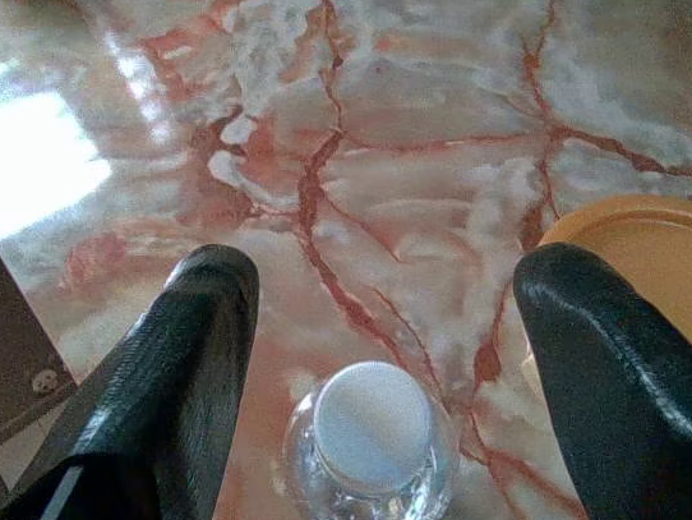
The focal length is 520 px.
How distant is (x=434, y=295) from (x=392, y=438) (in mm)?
169

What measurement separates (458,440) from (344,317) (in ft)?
0.261

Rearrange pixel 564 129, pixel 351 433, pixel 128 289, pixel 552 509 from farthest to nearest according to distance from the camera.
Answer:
pixel 564 129
pixel 128 289
pixel 552 509
pixel 351 433

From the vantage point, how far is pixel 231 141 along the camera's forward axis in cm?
33.8

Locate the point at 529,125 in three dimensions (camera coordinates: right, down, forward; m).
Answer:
(0.121, -0.089, 0.339)

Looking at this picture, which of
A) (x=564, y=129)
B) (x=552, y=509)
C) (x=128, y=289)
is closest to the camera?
(x=552, y=509)

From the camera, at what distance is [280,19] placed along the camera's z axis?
0.413 m

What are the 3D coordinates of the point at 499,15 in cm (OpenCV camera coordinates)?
(12.4, -19.7, 41.2)

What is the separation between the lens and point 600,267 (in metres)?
0.085

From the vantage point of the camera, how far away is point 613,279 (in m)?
0.080

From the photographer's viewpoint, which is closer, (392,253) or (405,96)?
(392,253)

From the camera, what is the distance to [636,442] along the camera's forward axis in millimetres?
65

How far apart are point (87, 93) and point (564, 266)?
37.9 cm

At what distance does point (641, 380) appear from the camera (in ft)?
0.209

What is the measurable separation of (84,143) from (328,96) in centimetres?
16.5

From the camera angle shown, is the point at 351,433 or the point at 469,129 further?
the point at 469,129

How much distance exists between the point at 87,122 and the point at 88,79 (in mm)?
48

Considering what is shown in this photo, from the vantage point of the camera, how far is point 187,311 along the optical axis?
7.6cm

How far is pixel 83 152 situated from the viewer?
33.6cm

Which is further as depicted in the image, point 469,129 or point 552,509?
point 469,129

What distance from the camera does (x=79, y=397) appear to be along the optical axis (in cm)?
6.3

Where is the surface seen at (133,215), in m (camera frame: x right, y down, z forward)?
(-0.125, -0.026, 0.305)

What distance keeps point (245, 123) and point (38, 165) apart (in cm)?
13.4
